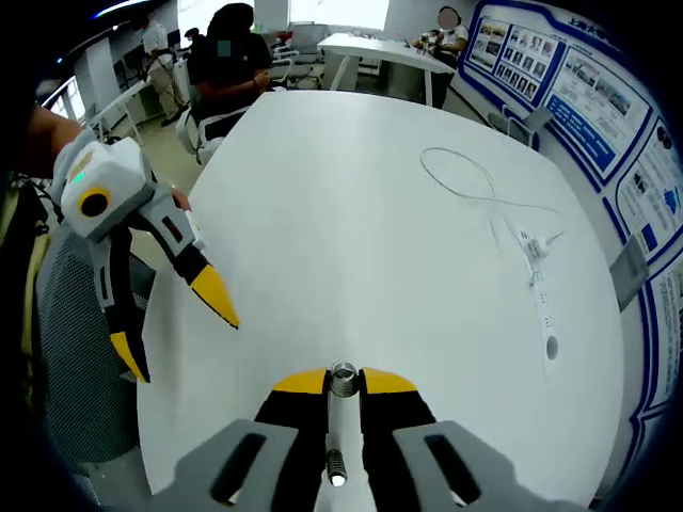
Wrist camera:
**Give the depth of the surface at column 483, row 325 relative to the camera.**
238 mm

**Give the depth of the surface at column 490, row 425 relative to the camera.**
179 mm

**Is the surface at column 265, row 294 out past 130 mm from the camera? Reply YES or NO.**
YES

**What's the difference between how far the surface at column 256, row 110 is and how far the surface at column 451, row 194 is from the camera?**
88 mm

**What's the 3D distance the surface at column 256, row 110 to the surface at column 490, row 425?**
738 mm

**Depth of the surface at column 204, row 223 from the viewer?**
265 mm

